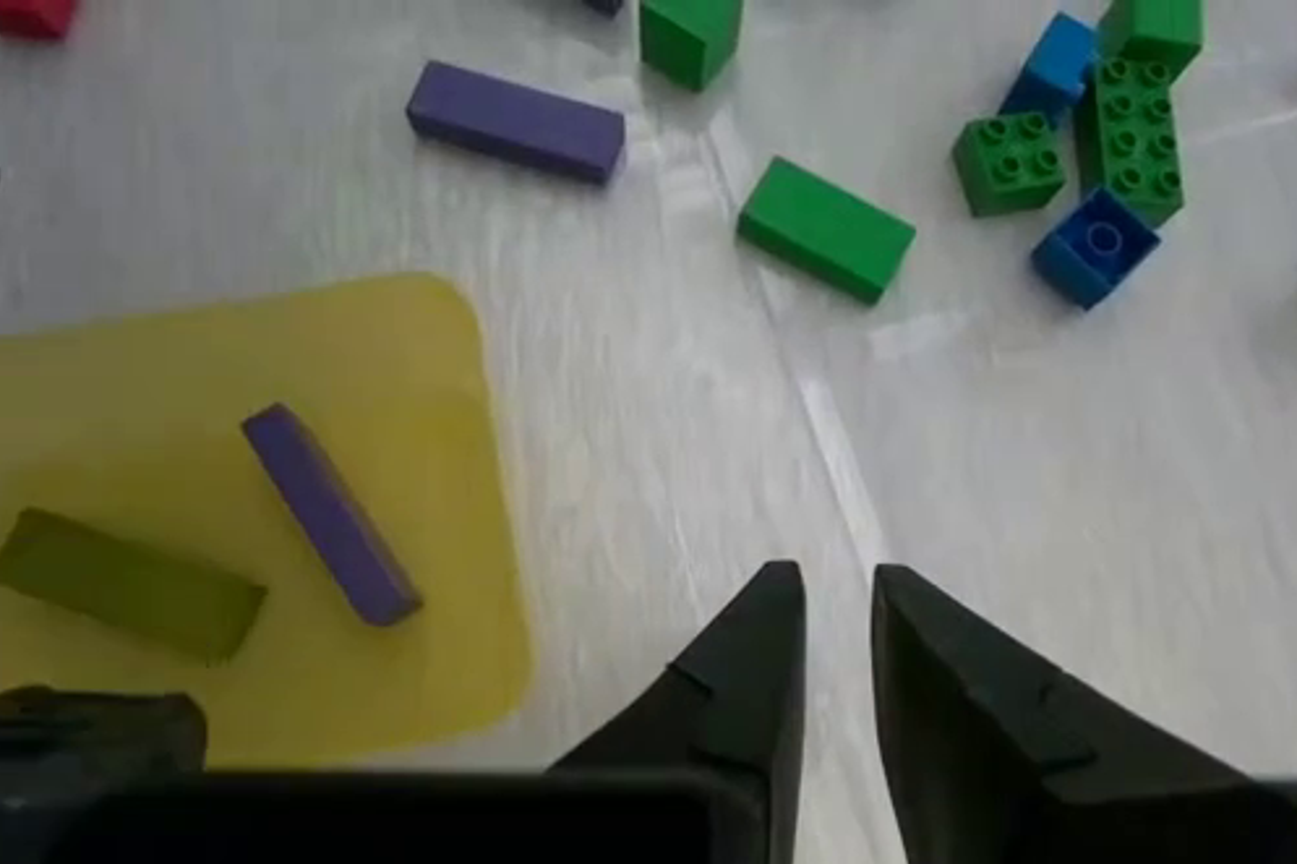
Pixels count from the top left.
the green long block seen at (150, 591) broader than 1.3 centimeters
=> Yes
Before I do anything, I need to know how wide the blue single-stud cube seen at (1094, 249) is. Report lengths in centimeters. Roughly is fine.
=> The width of the blue single-stud cube seen at (1094, 249) is 4 centimeters.
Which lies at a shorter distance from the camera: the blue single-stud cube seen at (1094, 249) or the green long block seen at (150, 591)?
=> Measured from the camera, the closer of the blue single-stud cube seen at (1094, 249) and the green long block seen at (150, 591) is the green long block.
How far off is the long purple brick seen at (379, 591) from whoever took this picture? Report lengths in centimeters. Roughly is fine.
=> Seen from the camera, the long purple brick seen at (379, 591) lies at a depth of 26 centimeters.
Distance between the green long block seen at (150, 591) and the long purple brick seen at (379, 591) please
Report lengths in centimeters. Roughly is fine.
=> The vector from the green long block seen at (150, 591) to the long purple brick seen at (379, 591) has a length of 7 centimeters.
